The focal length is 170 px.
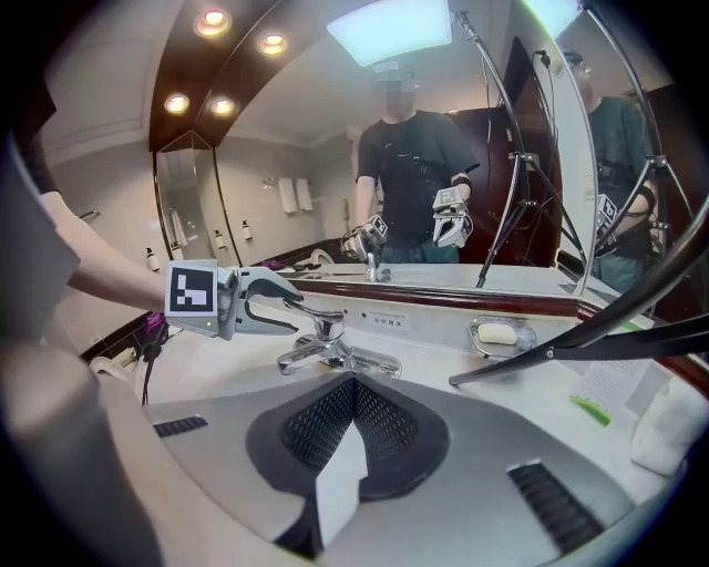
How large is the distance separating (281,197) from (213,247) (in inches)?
32.46

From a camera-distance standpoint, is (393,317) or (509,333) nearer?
(509,333)

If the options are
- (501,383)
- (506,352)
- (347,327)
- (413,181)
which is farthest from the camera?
(413,181)

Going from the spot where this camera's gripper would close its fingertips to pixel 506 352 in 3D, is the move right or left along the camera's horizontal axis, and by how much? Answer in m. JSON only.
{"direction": "right", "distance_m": 0.207}

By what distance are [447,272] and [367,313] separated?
0.49 meters

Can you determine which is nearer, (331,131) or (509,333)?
(509,333)

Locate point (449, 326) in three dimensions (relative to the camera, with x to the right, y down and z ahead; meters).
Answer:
(0.171, 0.074, 0.281)

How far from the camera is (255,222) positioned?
1339mm

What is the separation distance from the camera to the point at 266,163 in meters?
1.32

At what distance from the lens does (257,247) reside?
139.4 centimetres

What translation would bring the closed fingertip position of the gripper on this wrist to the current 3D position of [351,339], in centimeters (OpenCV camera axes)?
(-0.4, 7.4, 28.3)

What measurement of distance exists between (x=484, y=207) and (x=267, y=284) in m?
1.28

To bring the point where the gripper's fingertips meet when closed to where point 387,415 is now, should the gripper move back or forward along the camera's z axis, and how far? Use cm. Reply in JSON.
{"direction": "back", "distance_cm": 3.0}

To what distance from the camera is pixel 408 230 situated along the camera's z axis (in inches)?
31.86

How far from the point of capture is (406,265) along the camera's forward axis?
0.88 meters

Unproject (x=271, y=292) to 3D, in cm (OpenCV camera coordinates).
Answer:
(-14.1, 1.1, 26.3)

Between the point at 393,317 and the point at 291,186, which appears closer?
the point at 393,317

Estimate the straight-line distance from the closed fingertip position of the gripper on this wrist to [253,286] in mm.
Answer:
212

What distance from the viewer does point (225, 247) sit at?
1.17 metres

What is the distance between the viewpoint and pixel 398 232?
2.748ft

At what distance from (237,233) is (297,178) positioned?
0.90 m

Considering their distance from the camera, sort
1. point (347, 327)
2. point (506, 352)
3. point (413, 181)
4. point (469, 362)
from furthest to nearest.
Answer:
point (413, 181) → point (347, 327) → point (469, 362) → point (506, 352)

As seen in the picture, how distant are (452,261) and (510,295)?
642 mm

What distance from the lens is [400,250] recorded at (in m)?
0.88

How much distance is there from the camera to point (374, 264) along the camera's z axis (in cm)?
49.5

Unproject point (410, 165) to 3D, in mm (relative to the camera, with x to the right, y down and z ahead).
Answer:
(251, -561, 660)

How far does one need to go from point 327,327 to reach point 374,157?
0.84 m
